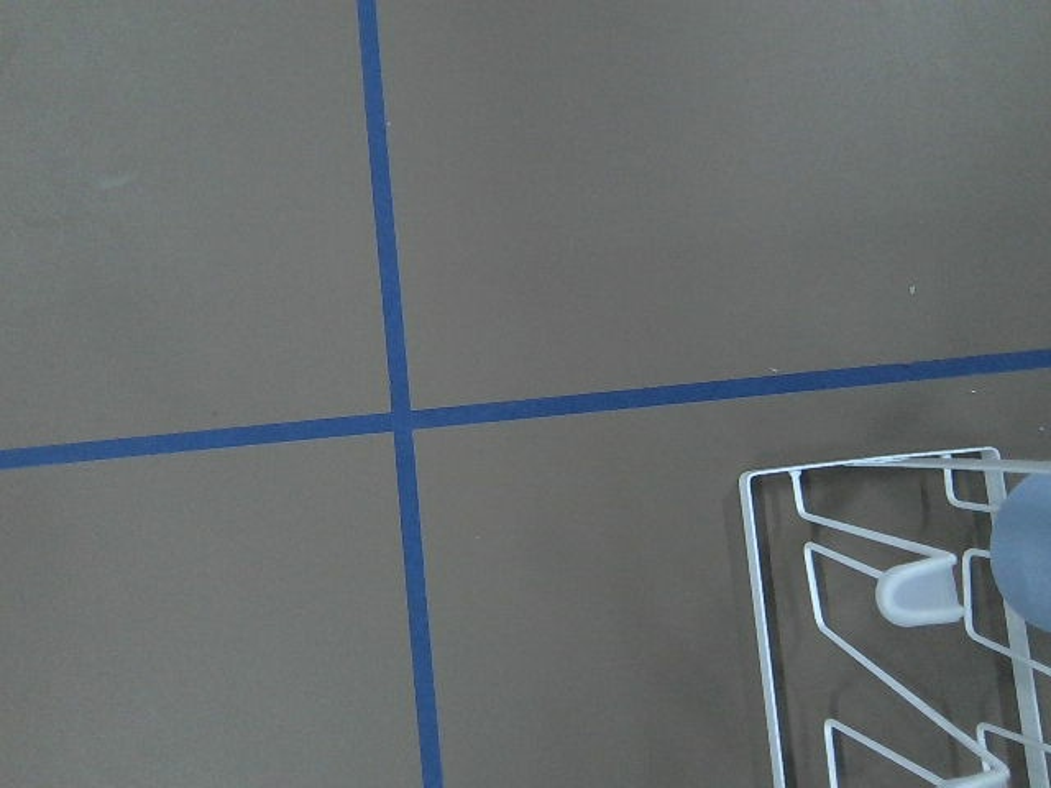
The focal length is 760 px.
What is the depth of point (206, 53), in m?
0.41
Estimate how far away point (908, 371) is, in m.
0.40
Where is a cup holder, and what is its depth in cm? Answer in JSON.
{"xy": [895, 596], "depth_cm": 23.9}
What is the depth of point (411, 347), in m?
0.41
